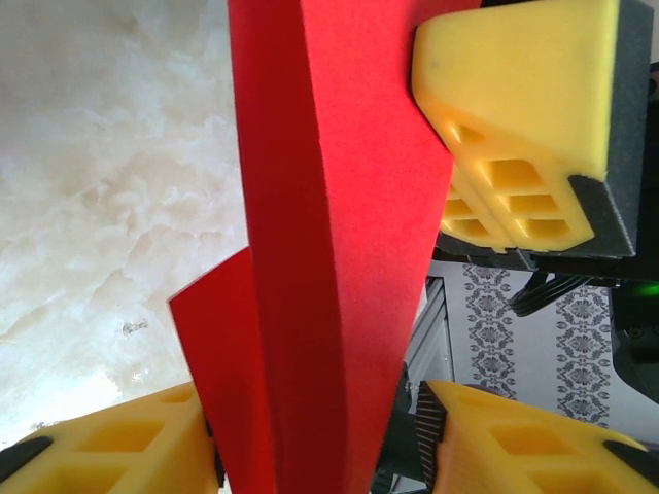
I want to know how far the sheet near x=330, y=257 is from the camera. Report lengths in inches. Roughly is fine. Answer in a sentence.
I'd say 2 inches.

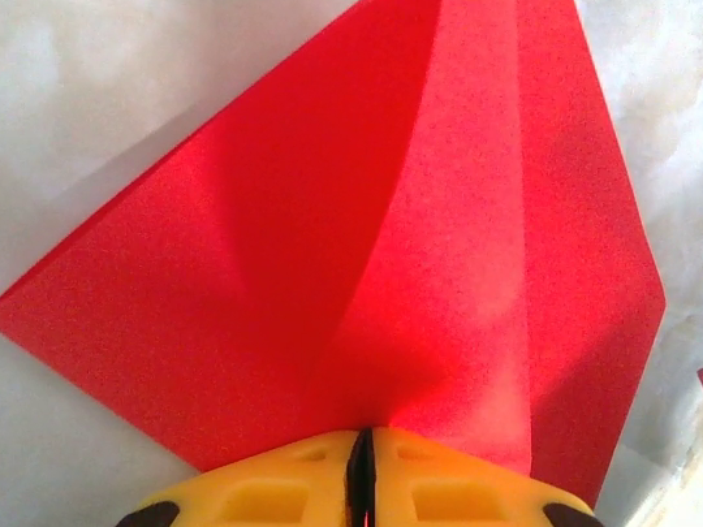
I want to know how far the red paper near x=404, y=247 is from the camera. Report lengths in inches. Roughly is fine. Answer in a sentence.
I'd say 3 inches.

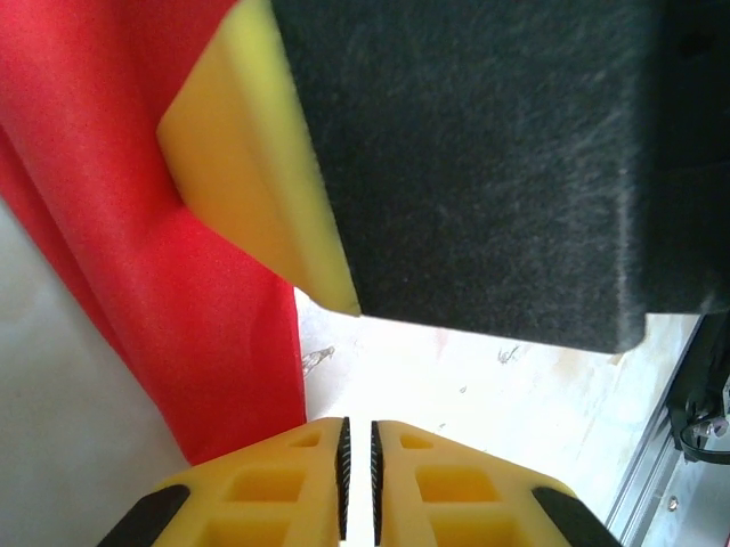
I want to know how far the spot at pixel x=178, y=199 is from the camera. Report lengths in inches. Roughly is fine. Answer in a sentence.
I'd say 3 inches.

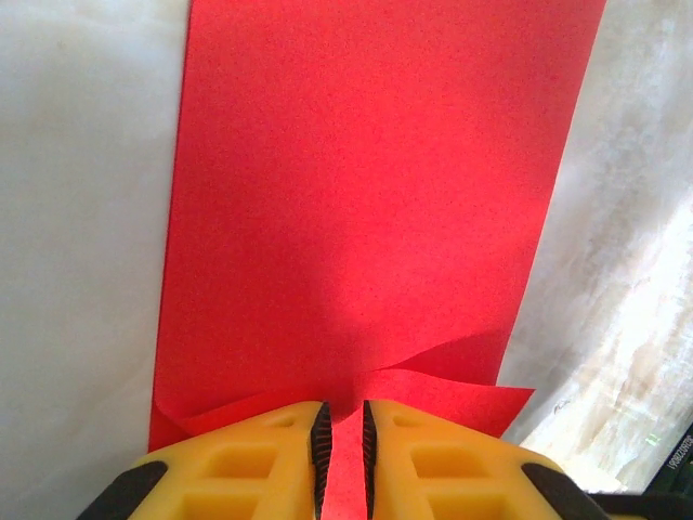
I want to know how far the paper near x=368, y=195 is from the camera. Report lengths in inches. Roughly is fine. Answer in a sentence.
I'd say 3 inches.

